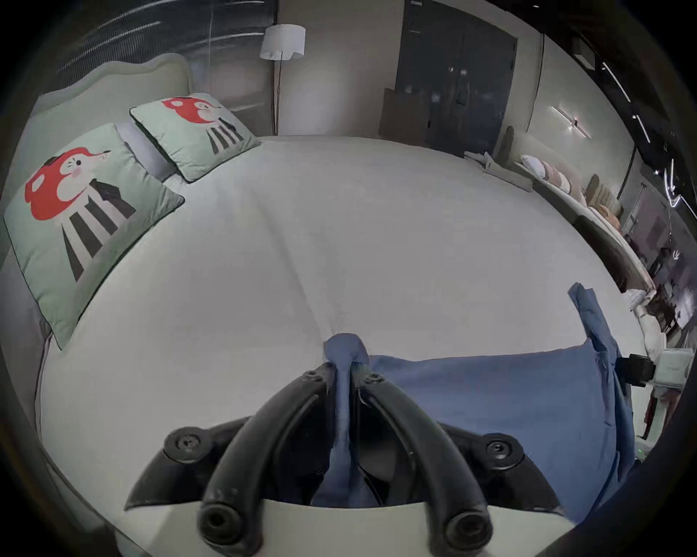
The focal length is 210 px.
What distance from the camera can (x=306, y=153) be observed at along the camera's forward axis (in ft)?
1.932

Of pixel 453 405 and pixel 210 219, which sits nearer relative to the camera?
pixel 453 405

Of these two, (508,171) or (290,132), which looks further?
(290,132)

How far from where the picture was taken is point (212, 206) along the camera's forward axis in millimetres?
337

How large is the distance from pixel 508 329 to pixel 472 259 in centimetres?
12.1

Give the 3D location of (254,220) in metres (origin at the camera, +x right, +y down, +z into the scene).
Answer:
(-0.152, -0.093, 0.302)

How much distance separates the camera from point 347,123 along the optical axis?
75.16 inches

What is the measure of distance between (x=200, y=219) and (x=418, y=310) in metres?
0.384

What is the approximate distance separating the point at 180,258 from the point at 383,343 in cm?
29.5

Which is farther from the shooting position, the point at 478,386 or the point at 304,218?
the point at 304,218

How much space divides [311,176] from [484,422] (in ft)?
1.693

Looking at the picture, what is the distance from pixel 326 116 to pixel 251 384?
2561 mm

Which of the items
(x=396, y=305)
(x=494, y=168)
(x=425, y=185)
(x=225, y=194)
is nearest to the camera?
(x=396, y=305)

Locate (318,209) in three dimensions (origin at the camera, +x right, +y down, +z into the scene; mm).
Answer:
(-51, -116, 333)

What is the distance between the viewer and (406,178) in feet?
1.554

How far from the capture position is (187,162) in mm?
415

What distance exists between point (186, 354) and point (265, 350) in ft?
0.284

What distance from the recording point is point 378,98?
1666 mm

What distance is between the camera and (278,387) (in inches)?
5.65

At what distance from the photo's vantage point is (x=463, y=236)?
1.034ft

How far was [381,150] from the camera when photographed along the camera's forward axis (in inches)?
26.82

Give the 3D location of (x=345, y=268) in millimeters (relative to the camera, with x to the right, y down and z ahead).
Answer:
(-4, -11, 242)

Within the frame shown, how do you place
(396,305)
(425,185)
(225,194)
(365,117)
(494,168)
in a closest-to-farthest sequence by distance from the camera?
(396,305) → (225,194) → (425,185) → (494,168) → (365,117)
